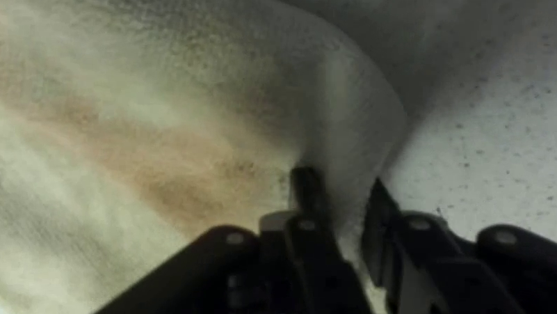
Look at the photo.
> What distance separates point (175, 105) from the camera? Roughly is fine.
Approx. 0.16 meters
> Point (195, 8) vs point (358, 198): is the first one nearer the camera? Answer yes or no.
Yes
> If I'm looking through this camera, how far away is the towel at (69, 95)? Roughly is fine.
Approx. 0.16 meters
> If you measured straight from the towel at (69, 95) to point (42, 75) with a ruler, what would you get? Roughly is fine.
Approx. 0.01 meters
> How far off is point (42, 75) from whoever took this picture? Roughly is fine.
Approx. 0.15 meters
